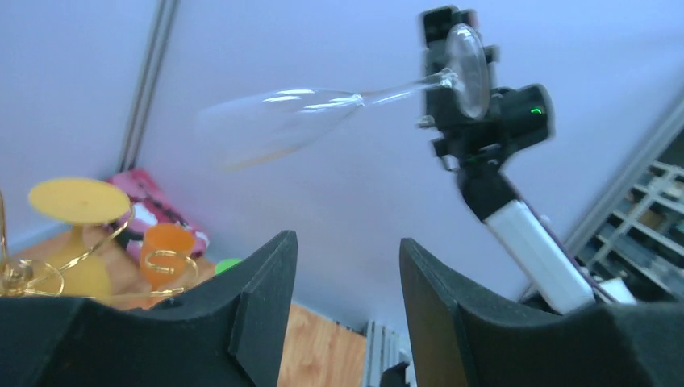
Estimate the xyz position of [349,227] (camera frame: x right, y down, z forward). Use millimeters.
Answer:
(3, 74, 840)

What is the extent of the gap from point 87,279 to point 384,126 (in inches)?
22.83

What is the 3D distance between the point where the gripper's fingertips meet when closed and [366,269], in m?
0.741

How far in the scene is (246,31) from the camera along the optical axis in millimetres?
727

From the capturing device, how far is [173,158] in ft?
2.782

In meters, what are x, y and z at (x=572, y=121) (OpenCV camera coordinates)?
(0.451, -0.153, 0.695)

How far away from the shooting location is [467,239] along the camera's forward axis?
31.80 inches

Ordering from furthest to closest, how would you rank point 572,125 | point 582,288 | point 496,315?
point 572,125 → point 582,288 → point 496,315

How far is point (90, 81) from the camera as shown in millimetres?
655

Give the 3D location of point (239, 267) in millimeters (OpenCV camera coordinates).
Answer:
(-32, 21, 104)

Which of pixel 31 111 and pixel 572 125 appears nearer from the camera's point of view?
pixel 31 111

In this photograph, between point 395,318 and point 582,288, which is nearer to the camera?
point 582,288

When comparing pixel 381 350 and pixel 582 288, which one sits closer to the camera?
pixel 582 288

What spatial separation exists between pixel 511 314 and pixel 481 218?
0.405 m

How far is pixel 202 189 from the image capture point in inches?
33.95

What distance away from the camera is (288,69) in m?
0.741

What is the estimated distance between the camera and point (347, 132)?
76.6 centimetres

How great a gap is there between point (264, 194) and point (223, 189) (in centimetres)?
10.7

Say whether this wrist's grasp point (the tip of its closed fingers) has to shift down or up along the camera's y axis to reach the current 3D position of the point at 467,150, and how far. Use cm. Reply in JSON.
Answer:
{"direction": "up", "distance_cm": 7.4}

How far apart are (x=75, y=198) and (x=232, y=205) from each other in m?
0.552

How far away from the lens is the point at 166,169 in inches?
33.86

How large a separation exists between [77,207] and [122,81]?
54.7 cm

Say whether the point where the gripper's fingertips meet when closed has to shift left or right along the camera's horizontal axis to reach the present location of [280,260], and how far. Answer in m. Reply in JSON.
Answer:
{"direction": "left", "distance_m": 0.022}

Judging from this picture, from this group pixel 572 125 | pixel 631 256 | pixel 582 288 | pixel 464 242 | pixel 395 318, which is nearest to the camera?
pixel 582 288

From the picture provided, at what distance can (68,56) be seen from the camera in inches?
23.17

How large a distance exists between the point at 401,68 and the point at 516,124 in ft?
1.196

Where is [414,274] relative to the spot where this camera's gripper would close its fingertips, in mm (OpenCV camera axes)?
(22, 6, -39)
